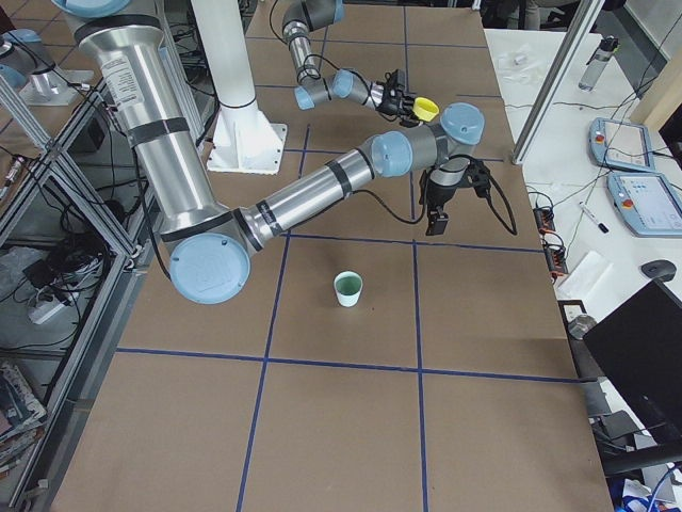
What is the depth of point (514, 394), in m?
0.973
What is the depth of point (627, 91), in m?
1.867
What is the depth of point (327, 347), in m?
1.043
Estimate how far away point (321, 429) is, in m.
0.928
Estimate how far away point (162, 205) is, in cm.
60.4
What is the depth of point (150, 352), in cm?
103.3
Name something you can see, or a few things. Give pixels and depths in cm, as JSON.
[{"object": "stack of magazines", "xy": [22, 414], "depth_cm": 152.0}, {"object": "black computer mouse", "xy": [665, 270], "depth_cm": 127.6}, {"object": "orange black power strip", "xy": [552, 246], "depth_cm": 130.6}, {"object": "aluminium frame post", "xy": [585, 16], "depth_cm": 101.6}, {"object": "clear water bottle", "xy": [610, 44], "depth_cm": 174.0}, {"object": "black monitor", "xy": [637, 344], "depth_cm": 82.6}]
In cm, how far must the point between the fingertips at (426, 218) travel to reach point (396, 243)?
28.2
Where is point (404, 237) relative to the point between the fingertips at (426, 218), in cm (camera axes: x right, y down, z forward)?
-0.7, 3.7, 29.5
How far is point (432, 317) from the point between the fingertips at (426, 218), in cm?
29.9
